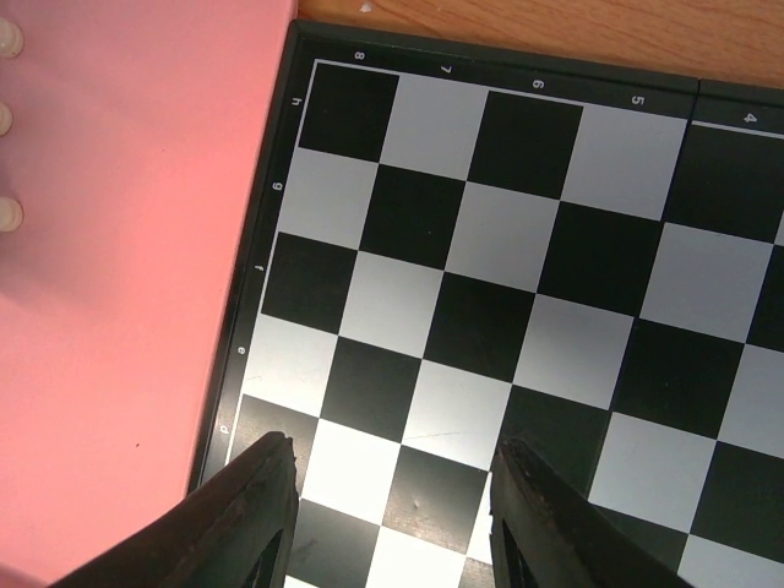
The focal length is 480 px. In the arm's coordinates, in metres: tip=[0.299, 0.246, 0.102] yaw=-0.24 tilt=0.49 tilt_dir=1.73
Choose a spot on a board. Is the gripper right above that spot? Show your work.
Board: at (499, 241)
Spot straight below the gripper: (441, 389)
Error right in the picture ≈ 0.019 m
Error up in the picture ≈ 0.051 m
Picture right, in the arm's axes = (cos(yaw), sin(yaw)) = (cos(-0.24), sin(-0.24)) = (0.971, -0.238)
Picture up, in the arm's axes = (-sin(yaw), cos(yaw)) = (0.238, 0.971)
Move = error right × picture right + error up × picture up = 0.019 × (0.971, -0.238) + 0.051 × (0.238, 0.971) = (0.031, 0.045) m
Goal = tip + move = (0.299, 0.246) + (0.031, 0.045) = (0.330, 0.291) m
Distance to move = √(0.031² + 0.045²) = 0.055 m
Lined up (within 0.02 m)? 0.055 ≥ 0.02, so no
